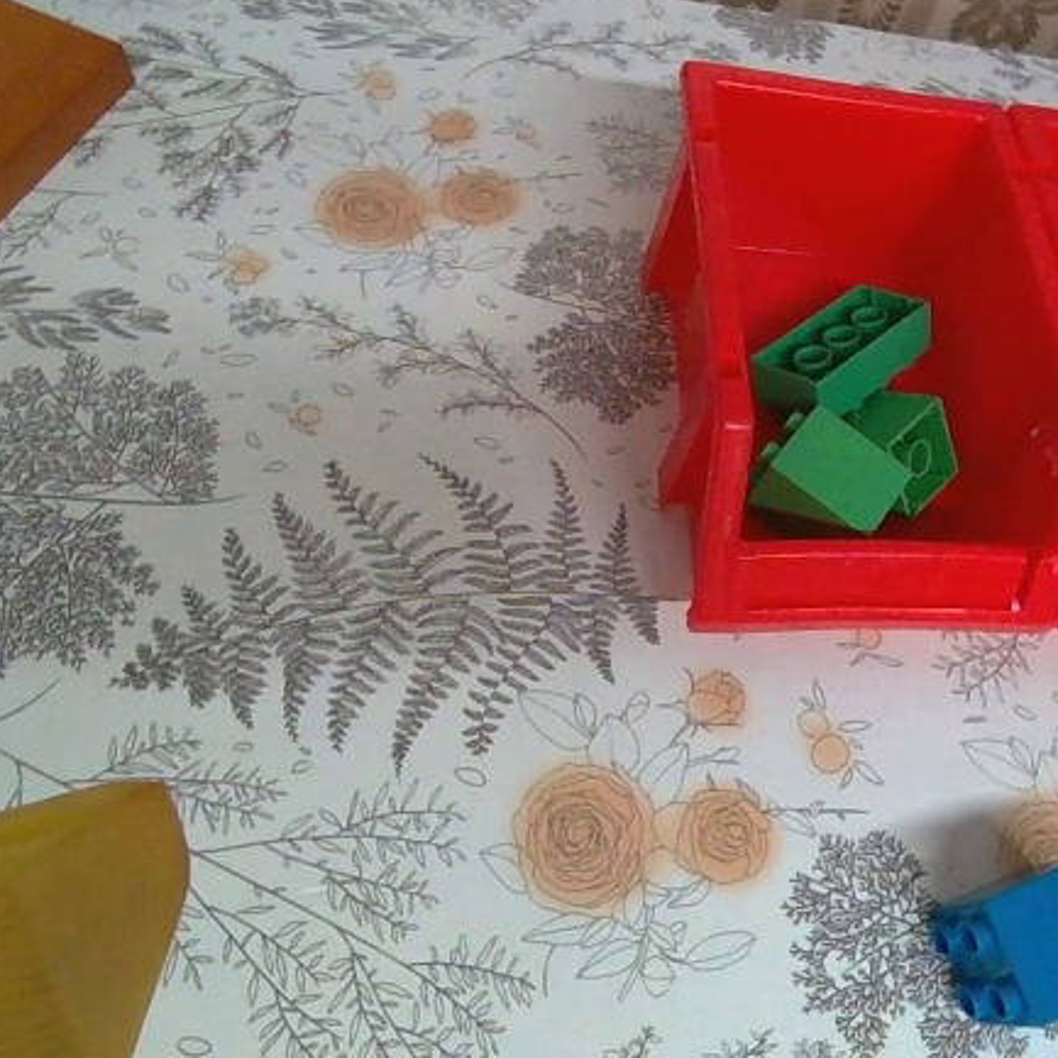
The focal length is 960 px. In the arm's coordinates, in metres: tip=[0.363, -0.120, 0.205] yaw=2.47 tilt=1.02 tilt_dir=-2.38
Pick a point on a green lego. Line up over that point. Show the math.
Green lego: at (905, 423)
Where the gripper would land: (504, 966)
Offset right in the image ≈ 0.120 m
Offset up in the image ≈ 0.162 m
Image right, in the arm's axes = (cos(yaw), sin(yaw)) = (cos(2.47), sin(2.47)) = (-0.783, 0.622)
Image up, in the arm's axes = (-sin(yaw), cos(yaw)) = (-0.622, -0.783)
Move = offset right * image right + offset up * image up = 0.120 * (-0.783, 0.622) + 0.162 * (-0.622, -0.783) = (-0.195, -0.052) m
Goal = tip + move = (0.363, -0.120) + (-0.195, -0.052) = (0.168, -0.172) m
Length of the move = sqrt((-0.195)^2 + (-0.052)^2) = 0.202 m
Already lined up (within 0.02 m)? 0.202 >= 0.02, so no
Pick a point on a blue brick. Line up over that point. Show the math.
Blue brick: at (1039, 946)
Where the gripper would land: (504, 966)
Offset right in the image ≈ 0.137 m
Offset up in the image ≈ 0.003 m
Image right, in the arm's axes = (cos(yaw), sin(yaw)) = (cos(2.47), sin(2.47)) = (-0.783, 0.622)
Image up, in the arm's axes = (-sin(yaw), cos(yaw)) = (-0.622, -0.783)
Move = offset right * image right + offset up * image up = 0.137 * (-0.783, 0.622) + 0.003 * (-0.622, -0.783) = (-0.109, 0.083) m
Goal = tip + move = (0.363, -0.120) + (-0.109, 0.083) = (0.254, -0.037) m
Length of the move = sqrt((-0.109)^2 + 0.083^2) = 0.137 m
Already lined up (within 0.02 m)? 0.137 >= 0.02, so no
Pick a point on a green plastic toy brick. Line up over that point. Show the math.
Green plastic toy brick: at (834, 360)
Where the gripper would land: (504, 966)
Offset right in the image ≈ 0.101 m
Offset up in the image ≈ 0.191 m
Image right, in the arm's axes = (cos(yaw), sin(yaw)) = (cos(2.47), sin(2.47)) = (-0.783, 0.622)
Image up, in the arm's axes = (-sin(yaw), cos(yaw)) = (-0.622, -0.783)
Move = offset right * image right + offset up * image up = 0.101 * (-0.783, 0.622) + 0.191 * (-0.622, -0.783) = (-0.198, -0.087) m
Goal = tip + move = (0.363, -0.120) + (-0.198, -0.087) = (0.165, -0.207) m
Length of the move = sqrt((-0.198)^2 + (-0.087)^2) = 0.216 m
Already lined up (within 0.02 m)? 0.216 >= 0.02, so no
